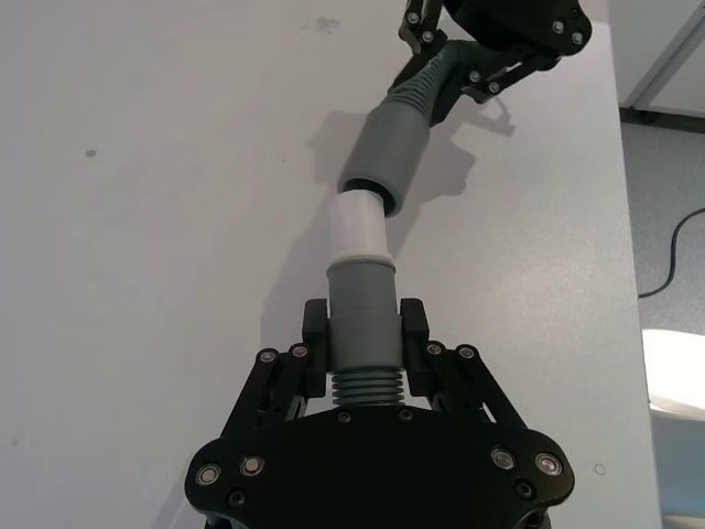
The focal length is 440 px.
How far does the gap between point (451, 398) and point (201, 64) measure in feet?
0.999

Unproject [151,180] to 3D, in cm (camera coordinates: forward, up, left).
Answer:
(27.1, 5.4, 12.6)

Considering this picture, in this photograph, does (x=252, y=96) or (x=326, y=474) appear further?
(x=252, y=96)

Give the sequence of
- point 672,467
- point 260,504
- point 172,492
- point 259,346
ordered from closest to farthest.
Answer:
point 260,504 → point 172,492 → point 259,346 → point 672,467

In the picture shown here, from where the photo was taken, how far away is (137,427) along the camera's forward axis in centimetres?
20.5

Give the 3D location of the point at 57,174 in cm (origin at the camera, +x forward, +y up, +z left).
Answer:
(26.5, 5.6, 18.2)

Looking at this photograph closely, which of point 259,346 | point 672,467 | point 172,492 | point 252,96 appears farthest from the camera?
point 672,467

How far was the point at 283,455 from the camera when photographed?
0.107 meters

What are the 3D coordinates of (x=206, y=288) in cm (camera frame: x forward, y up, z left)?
(24.2, -1.2, 8.1)

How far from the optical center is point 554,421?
210 millimetres

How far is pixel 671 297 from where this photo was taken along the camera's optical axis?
1.174 m

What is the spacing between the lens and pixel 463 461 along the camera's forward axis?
0.104 metres

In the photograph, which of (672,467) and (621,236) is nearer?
(621,236)

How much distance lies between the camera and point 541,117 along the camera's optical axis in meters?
0.287

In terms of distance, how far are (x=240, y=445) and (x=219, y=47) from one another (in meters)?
0.315

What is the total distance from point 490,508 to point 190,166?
0.257 meters

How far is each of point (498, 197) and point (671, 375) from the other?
71.2 centimetres

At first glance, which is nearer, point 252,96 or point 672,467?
point 252,96

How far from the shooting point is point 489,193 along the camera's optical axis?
10.35 inches

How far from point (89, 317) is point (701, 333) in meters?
1.398

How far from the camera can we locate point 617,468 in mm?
200

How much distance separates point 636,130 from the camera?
142.8 cm

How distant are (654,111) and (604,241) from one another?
1472mm
